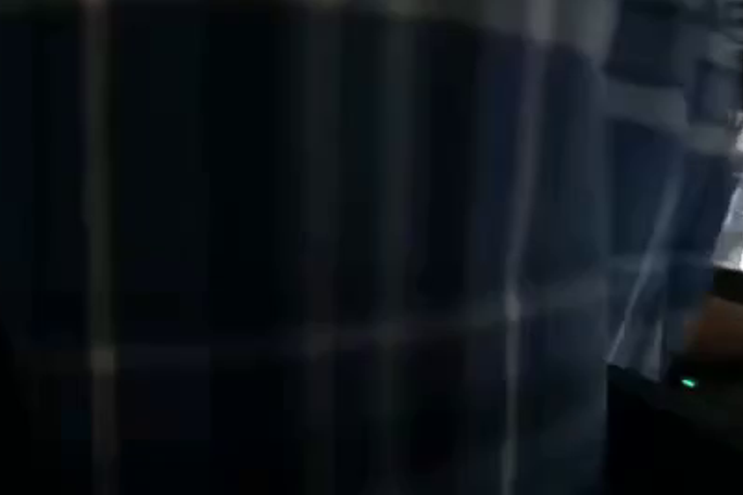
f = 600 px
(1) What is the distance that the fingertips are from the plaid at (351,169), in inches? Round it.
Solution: 2 in
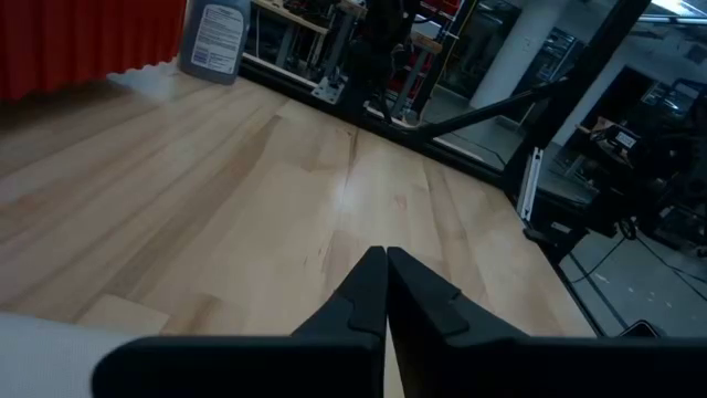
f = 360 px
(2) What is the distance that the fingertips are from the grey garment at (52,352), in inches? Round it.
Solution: 6 in
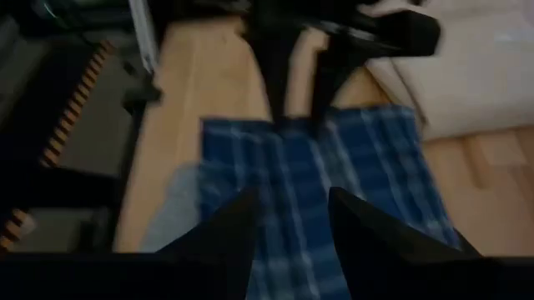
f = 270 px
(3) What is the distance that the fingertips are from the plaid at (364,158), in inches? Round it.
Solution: 5 in
